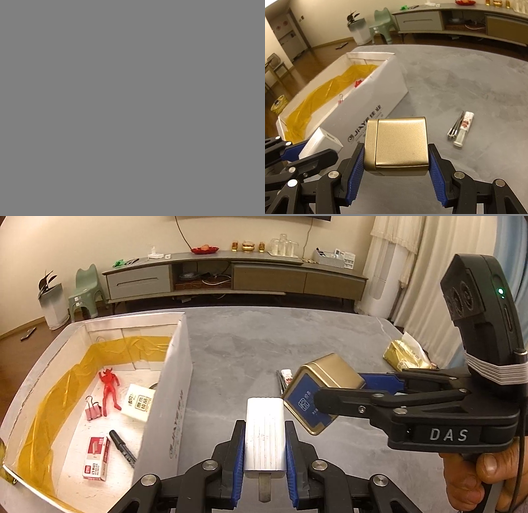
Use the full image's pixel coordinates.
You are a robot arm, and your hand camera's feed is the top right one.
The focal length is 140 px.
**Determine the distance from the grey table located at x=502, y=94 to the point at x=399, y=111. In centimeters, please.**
26.9 cm

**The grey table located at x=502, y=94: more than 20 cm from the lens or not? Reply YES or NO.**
YES

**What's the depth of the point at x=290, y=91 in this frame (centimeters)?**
219.7 cm

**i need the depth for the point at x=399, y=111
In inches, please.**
14.1 in

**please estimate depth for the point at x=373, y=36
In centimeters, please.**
196.2 cm

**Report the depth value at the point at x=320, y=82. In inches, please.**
15.9 in

